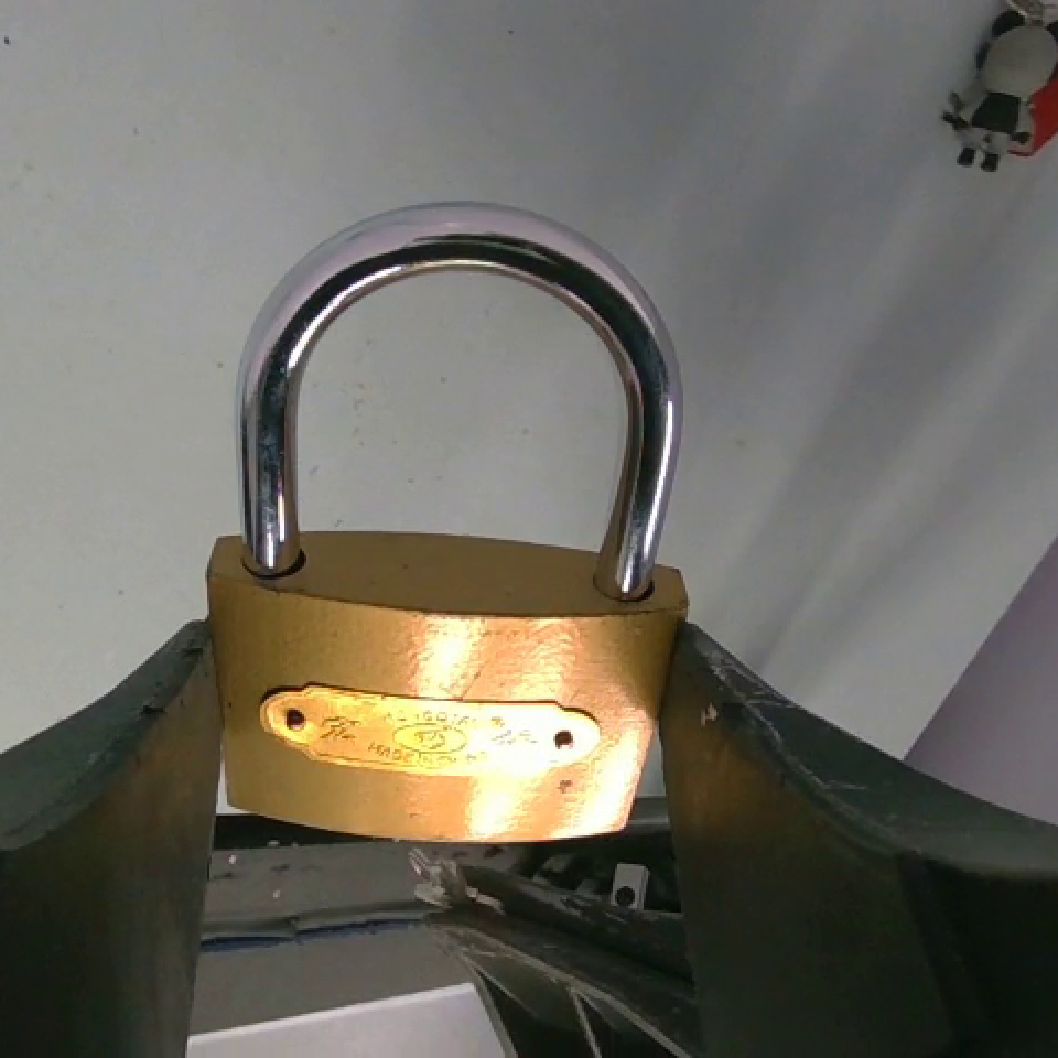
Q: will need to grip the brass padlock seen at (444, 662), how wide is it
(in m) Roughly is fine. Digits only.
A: 0.06
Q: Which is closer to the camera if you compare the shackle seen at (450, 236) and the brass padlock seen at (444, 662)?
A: shackle
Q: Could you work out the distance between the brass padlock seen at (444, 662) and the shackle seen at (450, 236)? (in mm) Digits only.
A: 57
